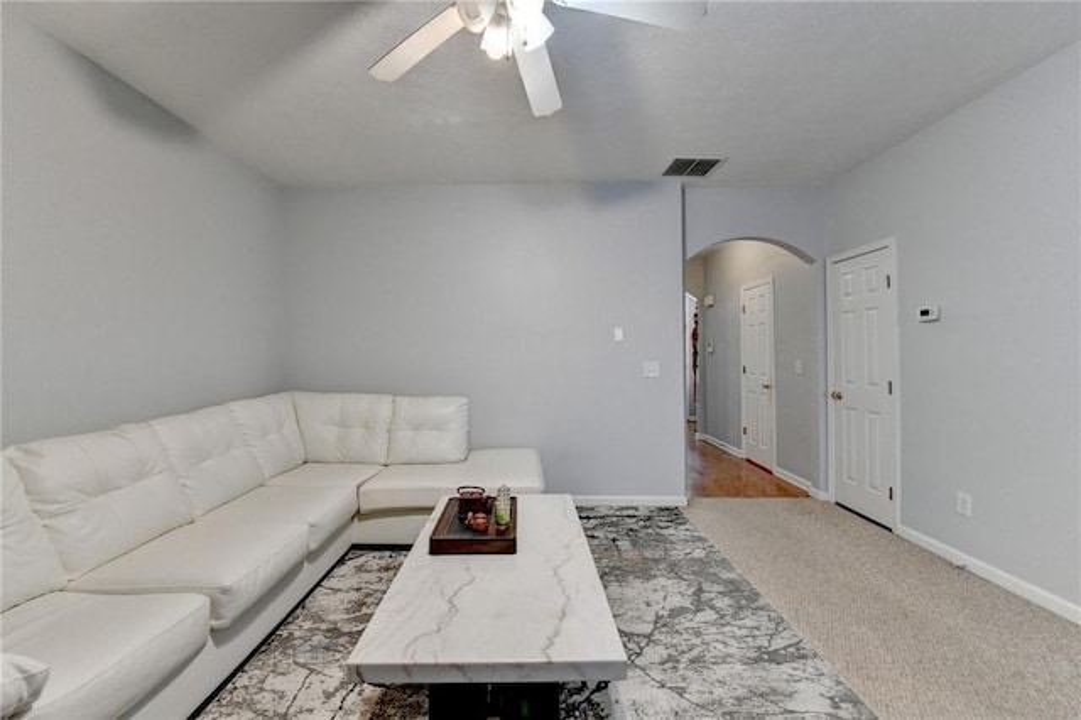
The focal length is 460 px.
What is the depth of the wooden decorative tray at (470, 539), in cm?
182.6
